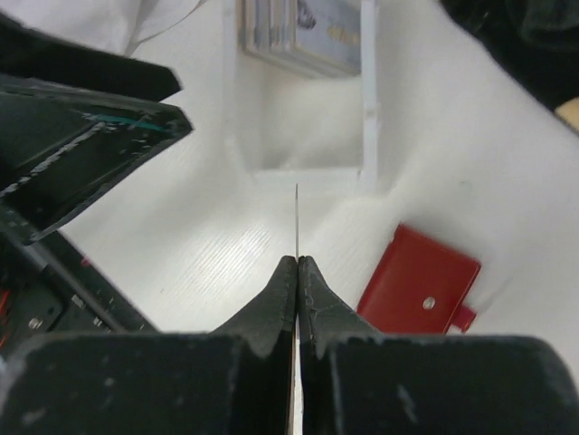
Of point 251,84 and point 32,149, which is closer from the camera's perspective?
point 32,149

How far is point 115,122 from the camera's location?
0.575 feet

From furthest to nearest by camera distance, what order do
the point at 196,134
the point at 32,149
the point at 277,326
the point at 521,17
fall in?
the point at 196,134 > the point at 521,17 > the point at 32,149 > the point at 277,326

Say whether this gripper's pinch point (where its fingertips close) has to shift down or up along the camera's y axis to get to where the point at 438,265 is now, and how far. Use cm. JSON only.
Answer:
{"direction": "down", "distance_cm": 2.5}

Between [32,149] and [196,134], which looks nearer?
[32,149]

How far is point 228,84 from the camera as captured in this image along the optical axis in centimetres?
31.2

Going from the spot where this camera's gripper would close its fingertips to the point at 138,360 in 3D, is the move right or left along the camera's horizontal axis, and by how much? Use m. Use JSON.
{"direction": "left", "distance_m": 0.016}

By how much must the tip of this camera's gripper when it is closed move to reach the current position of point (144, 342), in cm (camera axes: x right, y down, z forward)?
(-1.6, -0.6, -11.5)

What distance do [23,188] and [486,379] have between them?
18.6cm

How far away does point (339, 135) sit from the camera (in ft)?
1.214

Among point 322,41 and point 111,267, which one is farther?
point 111,267

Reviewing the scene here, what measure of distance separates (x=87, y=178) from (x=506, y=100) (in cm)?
33.6

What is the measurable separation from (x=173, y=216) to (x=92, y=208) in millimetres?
95

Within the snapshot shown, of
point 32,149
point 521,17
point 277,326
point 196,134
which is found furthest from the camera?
point 196,134

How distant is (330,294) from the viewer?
0.336 ft

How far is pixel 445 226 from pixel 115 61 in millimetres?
287

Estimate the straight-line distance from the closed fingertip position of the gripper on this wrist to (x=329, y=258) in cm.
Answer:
22.5

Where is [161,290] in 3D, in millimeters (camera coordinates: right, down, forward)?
(-132, 75, 408)

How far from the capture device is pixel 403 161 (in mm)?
357

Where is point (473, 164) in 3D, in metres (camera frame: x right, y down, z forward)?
(0.165, -0.047, 0.344)

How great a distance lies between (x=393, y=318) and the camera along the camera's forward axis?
0.340 meters

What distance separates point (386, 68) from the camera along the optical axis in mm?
362

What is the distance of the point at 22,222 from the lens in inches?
6.53

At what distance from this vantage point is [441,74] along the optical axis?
0.351 metres

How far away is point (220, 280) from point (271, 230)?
0.073m

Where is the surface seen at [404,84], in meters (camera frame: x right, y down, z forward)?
(0.107, -0.122, 0.358)

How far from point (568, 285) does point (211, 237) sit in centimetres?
32.8
